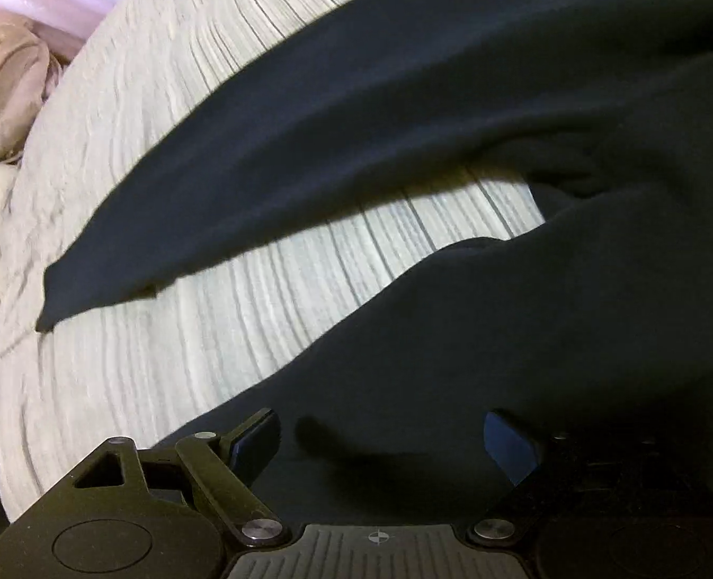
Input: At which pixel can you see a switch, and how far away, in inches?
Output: No switch in this image
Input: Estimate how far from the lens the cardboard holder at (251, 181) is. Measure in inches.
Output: No cardboard holder visible
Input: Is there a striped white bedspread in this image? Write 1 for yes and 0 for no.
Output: 1
